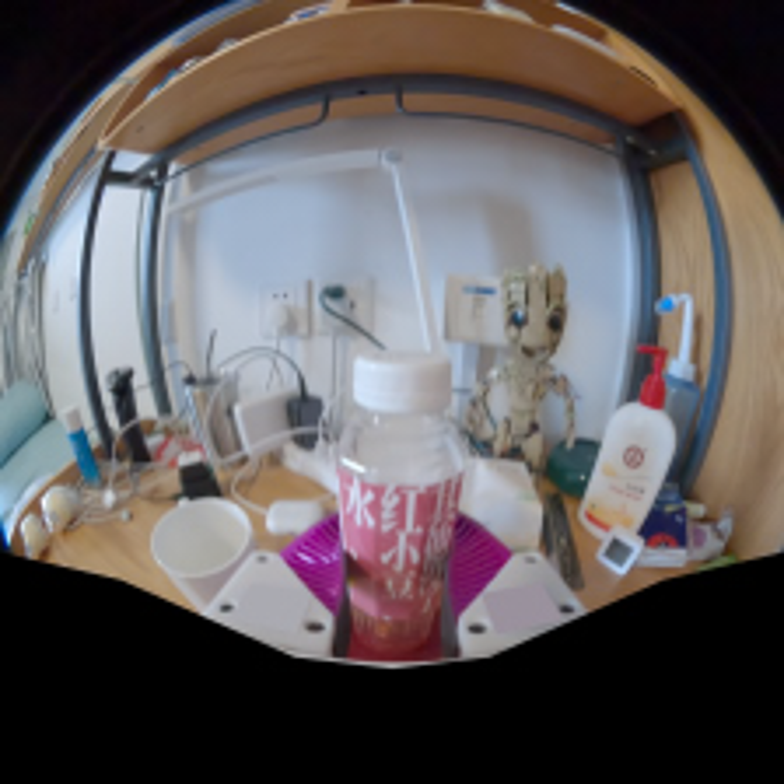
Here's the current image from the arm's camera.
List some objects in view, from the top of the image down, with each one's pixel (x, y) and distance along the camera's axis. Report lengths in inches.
- white power adapter: [278, 320]; 16.1 in
- Groot figurine: [505, 407]; 14.2 in
- black power adapter: [306, 411]; 13.8 in
- white power adapter: [285, 516]; 10.5 in
- white cup: [201, 544]; 6.7 in

